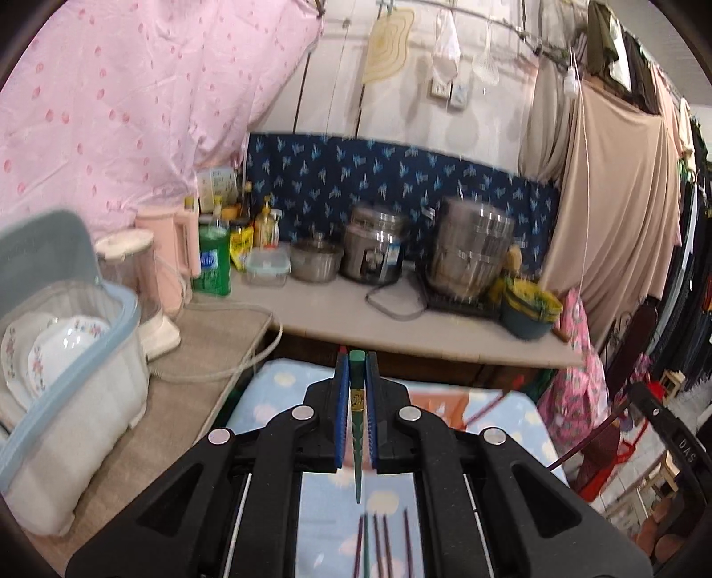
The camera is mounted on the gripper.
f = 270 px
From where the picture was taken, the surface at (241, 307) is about 25.6in away.
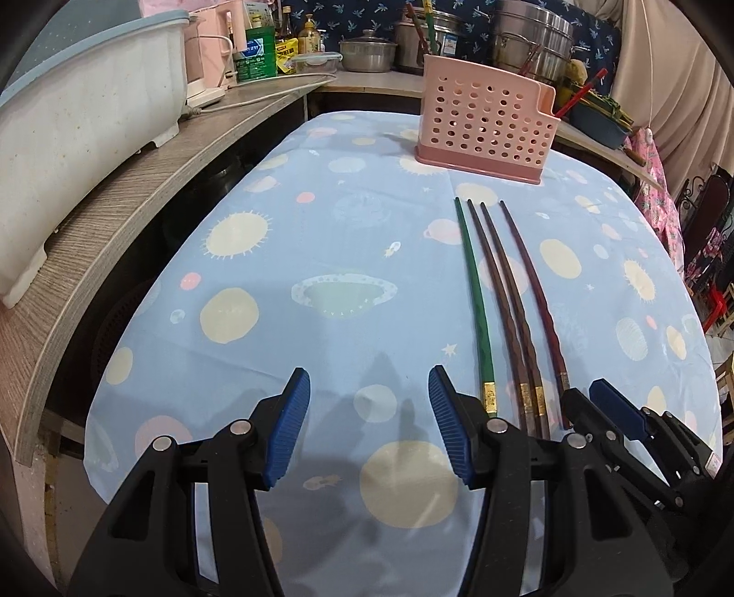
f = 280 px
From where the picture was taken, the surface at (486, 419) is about 3.1in away.
